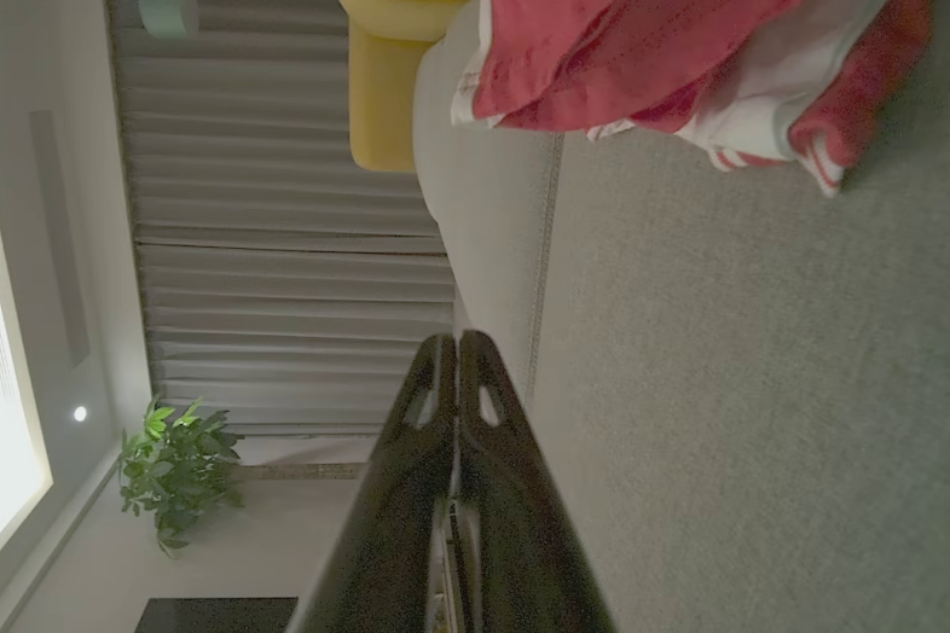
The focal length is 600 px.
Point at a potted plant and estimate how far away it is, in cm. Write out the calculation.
Location: (178, 466)
Edges: (123, 508), (224, 430)
Size in the image = sqrt((224 - 123)**2 + (508 - 430)**2) = 128 px
Actual size ~ 69.9 cm
Depth = focal length * actual size / size in the image = 600 * 69.9 / 128 = 327.7 cm
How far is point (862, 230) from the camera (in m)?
0.141
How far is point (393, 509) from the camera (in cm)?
7.1
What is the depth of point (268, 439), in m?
4.233
